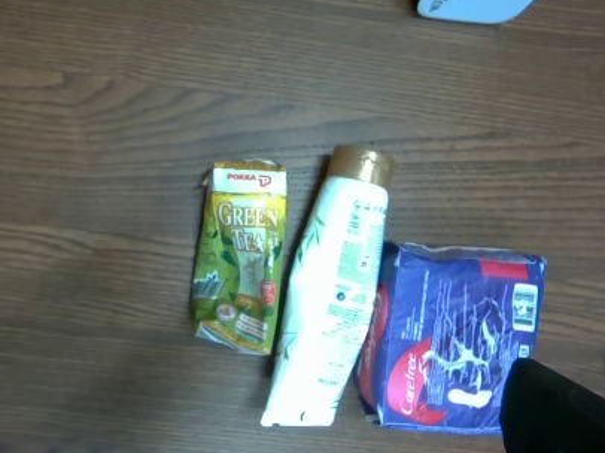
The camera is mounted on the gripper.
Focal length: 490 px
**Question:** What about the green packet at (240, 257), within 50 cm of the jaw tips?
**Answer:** yes

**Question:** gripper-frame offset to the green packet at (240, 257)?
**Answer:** right: 0.1 cm, down: 10.4 cm, forward: 22.2 cm

